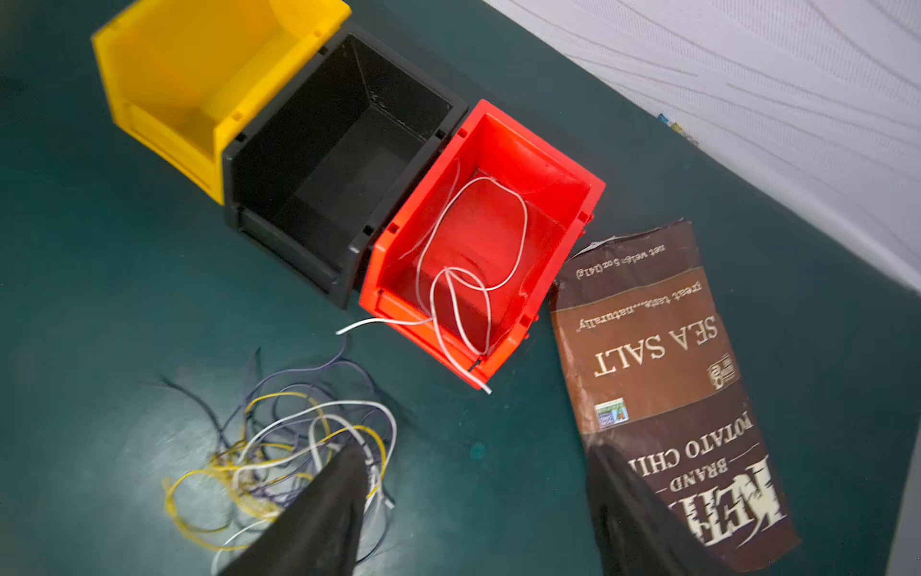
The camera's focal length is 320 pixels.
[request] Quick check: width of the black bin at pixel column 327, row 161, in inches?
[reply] 4.9
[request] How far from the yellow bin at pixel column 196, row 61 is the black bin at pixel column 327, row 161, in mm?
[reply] 128
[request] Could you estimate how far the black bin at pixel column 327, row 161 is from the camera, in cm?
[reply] 31.8
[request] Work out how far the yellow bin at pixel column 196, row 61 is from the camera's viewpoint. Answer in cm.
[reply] 28.5
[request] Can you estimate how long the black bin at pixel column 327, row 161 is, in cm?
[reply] 18.2
